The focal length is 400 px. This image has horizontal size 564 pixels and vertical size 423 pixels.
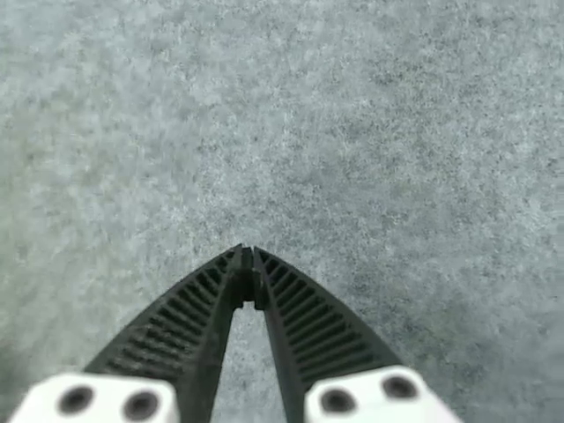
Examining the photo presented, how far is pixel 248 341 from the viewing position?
0.165 metres

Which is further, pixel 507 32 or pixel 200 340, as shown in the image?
pixel 507 32

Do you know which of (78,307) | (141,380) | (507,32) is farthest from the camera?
(507,32)

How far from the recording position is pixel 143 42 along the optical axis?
0.194 metres

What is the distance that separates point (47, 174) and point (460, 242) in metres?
0.186

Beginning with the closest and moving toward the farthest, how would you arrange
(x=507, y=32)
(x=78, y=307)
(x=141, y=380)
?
(x=141, y=380)
(x=78, y=307)
(x=507, y=32)

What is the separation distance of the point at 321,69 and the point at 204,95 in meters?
0.057

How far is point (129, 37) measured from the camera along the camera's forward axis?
0.639 ft

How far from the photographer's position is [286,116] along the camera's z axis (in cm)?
18.6

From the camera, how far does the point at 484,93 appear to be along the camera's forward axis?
7.47 inches

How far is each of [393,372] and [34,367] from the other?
0.153m

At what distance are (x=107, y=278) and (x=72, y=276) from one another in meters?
0.015

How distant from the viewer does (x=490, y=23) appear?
0.197 meters

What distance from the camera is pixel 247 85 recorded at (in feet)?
0.624

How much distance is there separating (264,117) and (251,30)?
46 millimetres

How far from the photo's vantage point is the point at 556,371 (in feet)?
0.543

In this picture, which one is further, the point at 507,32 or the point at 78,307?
the point at 507,32

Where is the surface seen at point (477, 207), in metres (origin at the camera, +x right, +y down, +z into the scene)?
(0.089, 0.001, 0.179)

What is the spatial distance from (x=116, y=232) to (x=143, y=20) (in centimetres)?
10.4

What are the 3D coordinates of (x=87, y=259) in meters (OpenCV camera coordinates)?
(-0.082, 0.023, 0.173)

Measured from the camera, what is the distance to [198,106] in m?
0.188

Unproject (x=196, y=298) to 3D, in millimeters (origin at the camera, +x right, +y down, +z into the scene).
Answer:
(-22, 25, 107)
